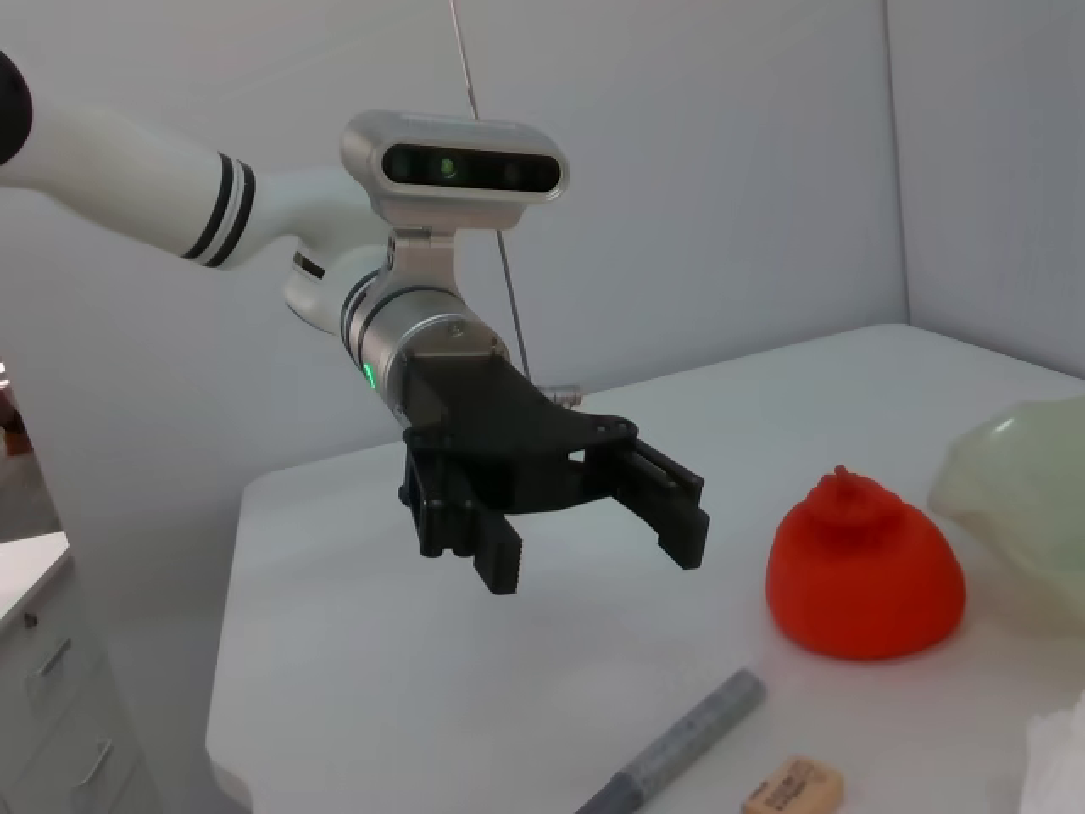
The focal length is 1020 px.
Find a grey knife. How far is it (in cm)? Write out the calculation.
Location: (678, 743)
Endpoints: (660, 737), (687, 769)
Apparent size = √((687 − 660)² + (769 − 737)²) = 42 px
True size ≈ 1.6 cm
Distance from the camera = focal length × true size / apparent size = 1020 × 1.6 / 42 = 38.9 cm
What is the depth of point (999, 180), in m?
0.78
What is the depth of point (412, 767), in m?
0.44
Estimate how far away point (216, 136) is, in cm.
79.3
